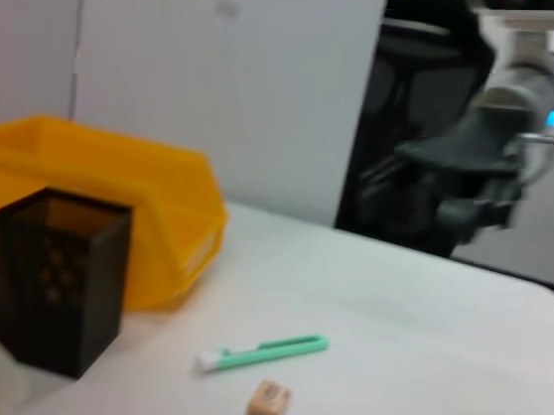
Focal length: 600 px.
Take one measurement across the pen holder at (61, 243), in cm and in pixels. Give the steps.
Physical span ≈ 12.6 cm
Edge pixels: (44, 368), (66, 193)
Span in the image = √((66 − 44)² + (368 − 193)²) = 176 px
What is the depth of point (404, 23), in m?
1.66
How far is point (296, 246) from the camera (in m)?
0.72
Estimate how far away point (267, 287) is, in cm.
60.5
